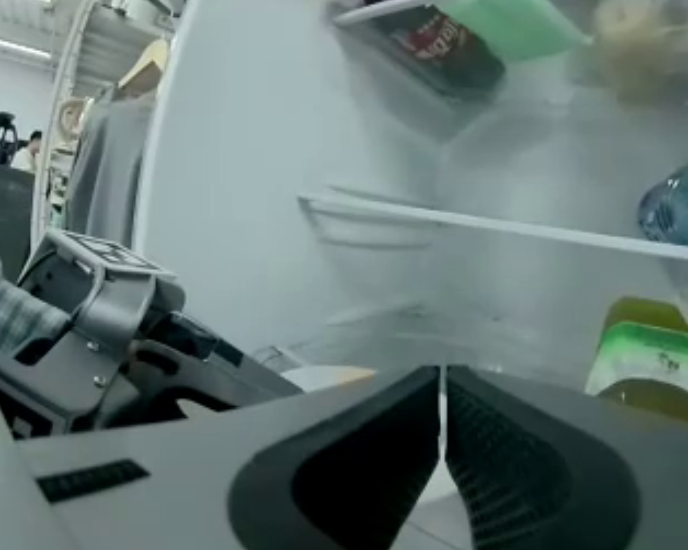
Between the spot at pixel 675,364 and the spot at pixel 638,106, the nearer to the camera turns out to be the spot at pixel 675,364.
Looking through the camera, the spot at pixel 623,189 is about 319mm away.
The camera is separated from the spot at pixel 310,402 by 92mm.
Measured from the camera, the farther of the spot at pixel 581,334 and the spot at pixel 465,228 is the spot at pixel 465,228.
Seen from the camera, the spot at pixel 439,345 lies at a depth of 505mm.
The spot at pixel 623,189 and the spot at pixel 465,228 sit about 243mm from each other.
